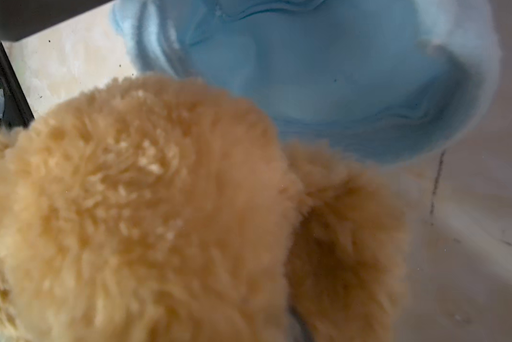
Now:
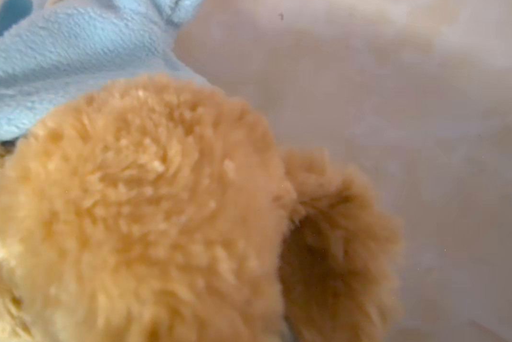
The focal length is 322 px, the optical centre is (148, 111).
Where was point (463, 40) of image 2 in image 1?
out of view
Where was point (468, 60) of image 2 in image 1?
out of view
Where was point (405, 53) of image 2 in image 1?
out of view
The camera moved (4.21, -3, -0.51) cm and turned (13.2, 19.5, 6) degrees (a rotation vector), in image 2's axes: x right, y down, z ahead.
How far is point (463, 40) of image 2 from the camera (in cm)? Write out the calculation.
Match in image 1: out of view, so can't triangulate
Estimated depth ~ 13.6 cm
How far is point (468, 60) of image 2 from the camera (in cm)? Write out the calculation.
Match in image 1: out of view, so can't triangulate
Estimated depth ~ 13.4 cm
